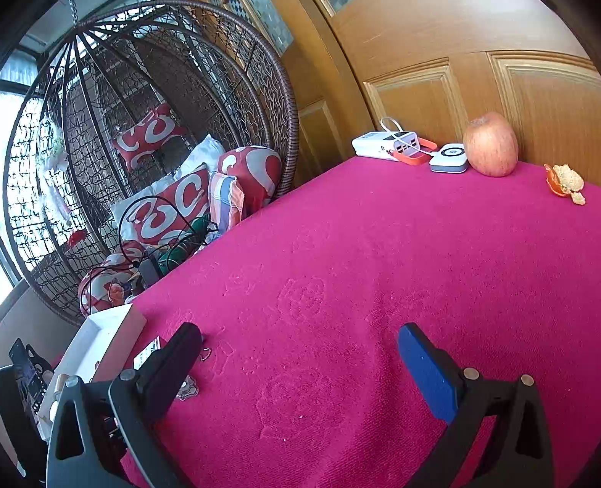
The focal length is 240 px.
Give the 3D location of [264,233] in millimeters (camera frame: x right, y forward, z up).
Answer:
(-58, 376, 18)

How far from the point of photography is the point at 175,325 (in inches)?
10.78

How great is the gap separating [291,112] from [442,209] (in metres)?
0.398

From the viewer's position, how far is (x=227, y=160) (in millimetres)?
508

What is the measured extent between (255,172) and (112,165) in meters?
0.846

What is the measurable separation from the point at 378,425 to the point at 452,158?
340 millimetres

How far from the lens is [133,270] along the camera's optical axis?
57.6 cm

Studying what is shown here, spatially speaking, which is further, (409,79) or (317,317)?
(409,79)

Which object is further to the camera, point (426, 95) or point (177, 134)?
point (177, 134)

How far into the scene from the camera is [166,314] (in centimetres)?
30.7

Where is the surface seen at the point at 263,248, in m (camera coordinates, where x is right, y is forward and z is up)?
(-0.054, 0.338, -0.006)

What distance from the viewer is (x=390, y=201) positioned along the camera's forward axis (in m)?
0.290

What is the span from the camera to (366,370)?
135 mm

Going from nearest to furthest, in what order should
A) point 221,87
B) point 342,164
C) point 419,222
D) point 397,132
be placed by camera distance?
point 419,222, point 397,132, point 342,164, point 221,87

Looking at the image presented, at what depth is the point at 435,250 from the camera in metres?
0.188

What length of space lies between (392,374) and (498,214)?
19.2 centimetres

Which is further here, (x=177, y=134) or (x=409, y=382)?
(x=177, y=134)

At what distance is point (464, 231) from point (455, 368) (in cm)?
17.0

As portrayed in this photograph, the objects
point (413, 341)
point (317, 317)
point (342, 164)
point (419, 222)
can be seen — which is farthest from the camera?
point (342, 164)

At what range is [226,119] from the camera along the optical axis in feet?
2.591

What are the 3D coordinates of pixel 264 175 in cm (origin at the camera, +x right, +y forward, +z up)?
(-7.3, 46.8, 14.1)

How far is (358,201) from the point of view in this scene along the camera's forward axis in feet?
1.070

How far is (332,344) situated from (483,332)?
0.363 feet
